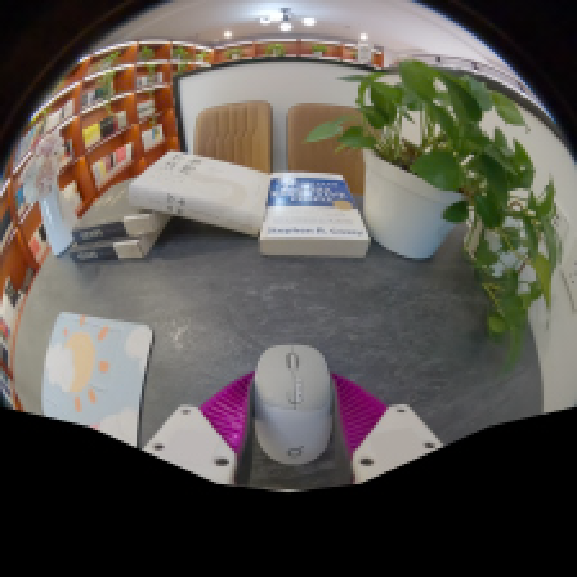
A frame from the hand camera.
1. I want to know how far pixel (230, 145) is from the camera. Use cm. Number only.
95.3
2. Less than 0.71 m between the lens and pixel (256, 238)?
yes
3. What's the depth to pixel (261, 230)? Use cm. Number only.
28.4
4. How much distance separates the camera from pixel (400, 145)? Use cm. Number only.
21.0
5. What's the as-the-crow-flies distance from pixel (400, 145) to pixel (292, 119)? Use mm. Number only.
662
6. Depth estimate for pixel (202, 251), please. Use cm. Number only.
30.0
